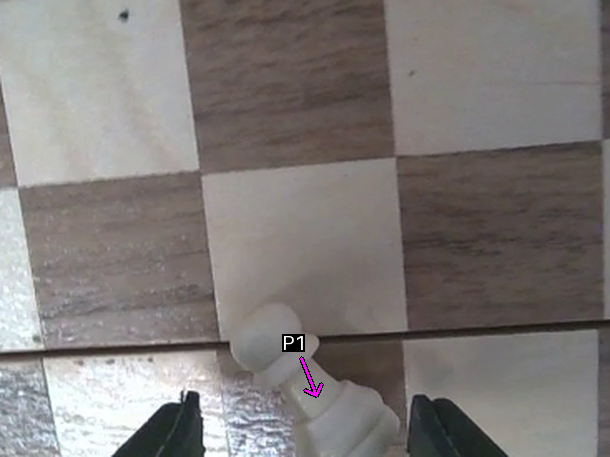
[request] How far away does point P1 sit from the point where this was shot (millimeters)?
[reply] 98
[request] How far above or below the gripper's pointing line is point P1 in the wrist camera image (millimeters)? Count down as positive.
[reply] -3
